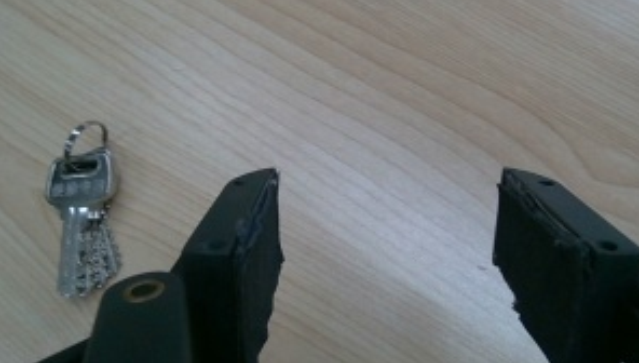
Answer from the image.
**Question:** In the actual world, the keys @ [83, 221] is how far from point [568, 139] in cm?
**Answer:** approximately 18.4 cm

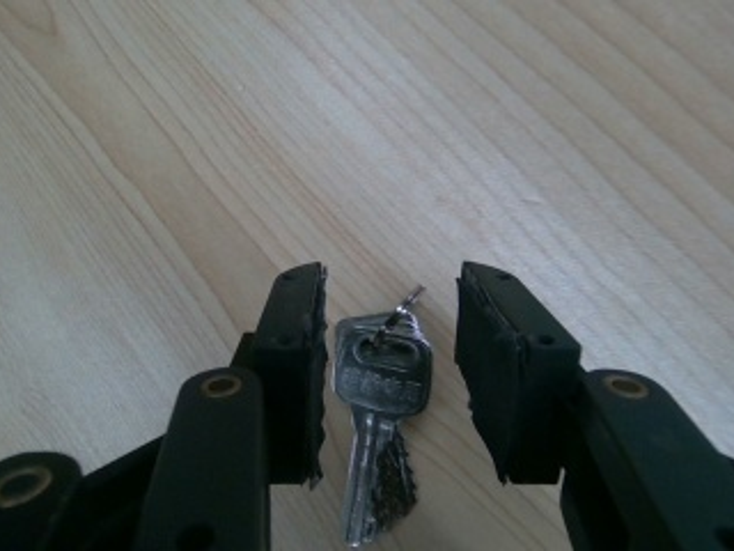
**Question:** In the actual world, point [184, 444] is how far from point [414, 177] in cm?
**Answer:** approximately 10.3 cm

